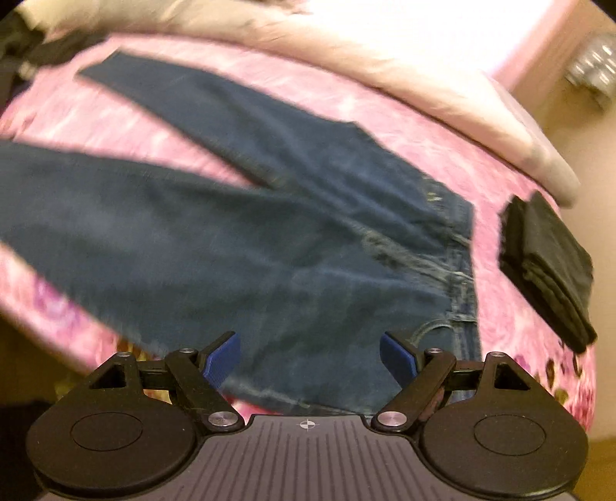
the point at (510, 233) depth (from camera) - 44.6 cm
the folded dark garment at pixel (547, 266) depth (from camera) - 36.9 cm
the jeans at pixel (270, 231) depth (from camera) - 30.9 cm
